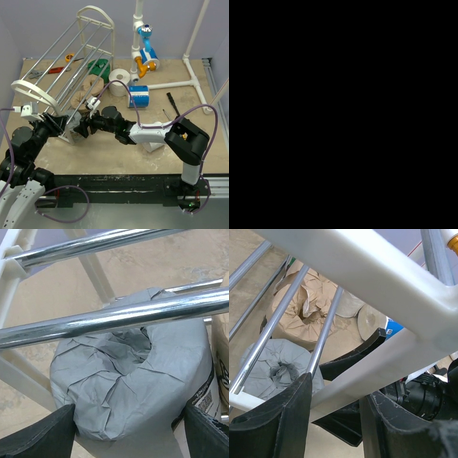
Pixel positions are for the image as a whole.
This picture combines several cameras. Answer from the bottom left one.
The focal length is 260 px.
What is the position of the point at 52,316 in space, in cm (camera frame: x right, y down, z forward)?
(-9.7, -4.2, 41.0)

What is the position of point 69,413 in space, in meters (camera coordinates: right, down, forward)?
(-0.022, 0.035, 0.127)

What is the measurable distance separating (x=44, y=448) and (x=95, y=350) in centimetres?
6.7

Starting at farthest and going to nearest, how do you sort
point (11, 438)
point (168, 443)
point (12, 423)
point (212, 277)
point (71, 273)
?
point (71, 273) → point (212, 277) → point (12, 423) → point (168, 443) → point (11, 438)

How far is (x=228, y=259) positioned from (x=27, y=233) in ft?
0.969

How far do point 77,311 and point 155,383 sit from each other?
290 mm

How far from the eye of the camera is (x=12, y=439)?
8.8 centimetres

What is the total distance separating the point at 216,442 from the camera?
0.298 ft

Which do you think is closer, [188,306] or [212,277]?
[188,306]

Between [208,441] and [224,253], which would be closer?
[208,441]

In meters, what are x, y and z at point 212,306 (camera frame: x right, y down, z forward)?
(0.037, -0.014, 0.093)

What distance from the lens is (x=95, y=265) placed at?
0.296m

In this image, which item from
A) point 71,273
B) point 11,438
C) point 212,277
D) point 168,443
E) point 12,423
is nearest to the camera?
point 11,438

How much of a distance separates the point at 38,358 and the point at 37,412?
82mm

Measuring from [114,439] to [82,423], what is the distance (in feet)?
0.058

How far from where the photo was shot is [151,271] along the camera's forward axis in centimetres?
39.5

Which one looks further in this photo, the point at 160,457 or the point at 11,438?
the point at 160,457

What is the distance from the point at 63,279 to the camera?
1.492ft

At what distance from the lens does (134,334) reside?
0.158m

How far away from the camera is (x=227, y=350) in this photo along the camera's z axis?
0.138m

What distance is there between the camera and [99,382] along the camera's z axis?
0.135 m

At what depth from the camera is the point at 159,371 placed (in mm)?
132

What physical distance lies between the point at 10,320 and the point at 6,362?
13.20 inches
